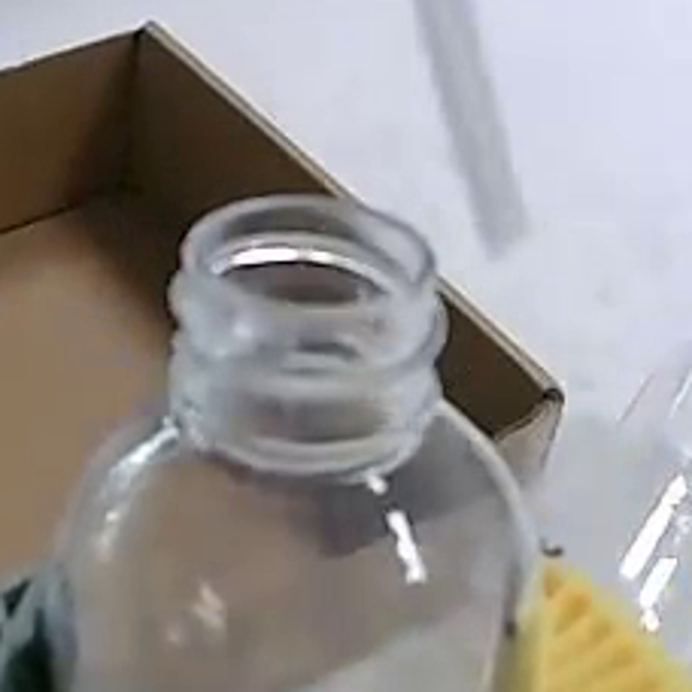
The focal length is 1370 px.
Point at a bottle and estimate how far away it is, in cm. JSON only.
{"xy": [277, 608], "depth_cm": 10.9}
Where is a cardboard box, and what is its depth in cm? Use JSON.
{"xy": [34, 189], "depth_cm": 38.8}
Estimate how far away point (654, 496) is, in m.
0.348
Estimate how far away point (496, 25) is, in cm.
50.8
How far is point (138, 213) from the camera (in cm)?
40.1
